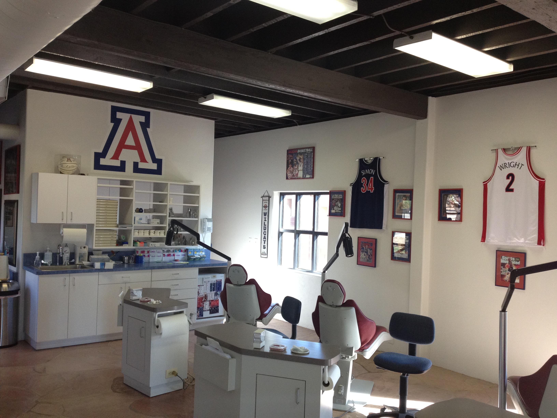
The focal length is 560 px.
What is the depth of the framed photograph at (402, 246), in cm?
676.3
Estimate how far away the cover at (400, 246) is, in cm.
676.3
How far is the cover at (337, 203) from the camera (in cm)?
791.0
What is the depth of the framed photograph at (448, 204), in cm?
622.5
